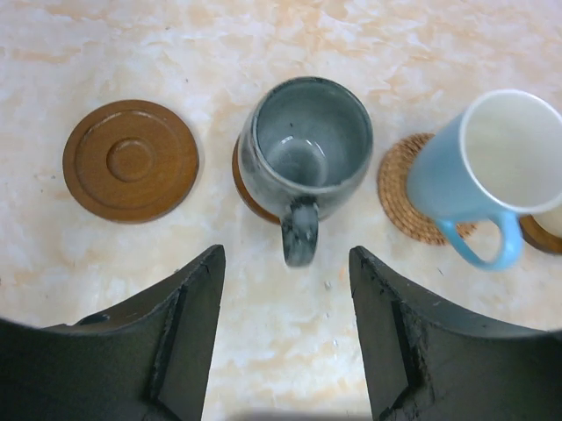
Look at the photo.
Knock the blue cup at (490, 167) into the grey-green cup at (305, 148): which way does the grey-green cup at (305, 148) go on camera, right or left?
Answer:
left
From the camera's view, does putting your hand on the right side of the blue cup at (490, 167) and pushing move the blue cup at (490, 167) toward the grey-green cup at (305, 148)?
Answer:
yes
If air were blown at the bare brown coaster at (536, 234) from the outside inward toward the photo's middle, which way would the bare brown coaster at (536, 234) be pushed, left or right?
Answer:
left
